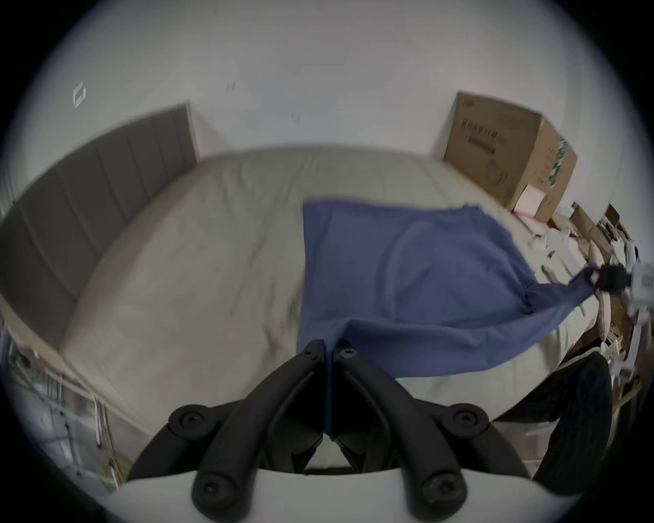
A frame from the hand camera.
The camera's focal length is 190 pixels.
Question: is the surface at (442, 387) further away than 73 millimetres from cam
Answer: Yes

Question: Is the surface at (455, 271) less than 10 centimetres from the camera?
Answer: No

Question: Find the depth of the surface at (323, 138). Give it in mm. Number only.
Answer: 905

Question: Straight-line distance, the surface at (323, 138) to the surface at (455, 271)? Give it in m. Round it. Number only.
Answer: 0.95

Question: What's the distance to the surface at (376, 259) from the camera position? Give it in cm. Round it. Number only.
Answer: 31

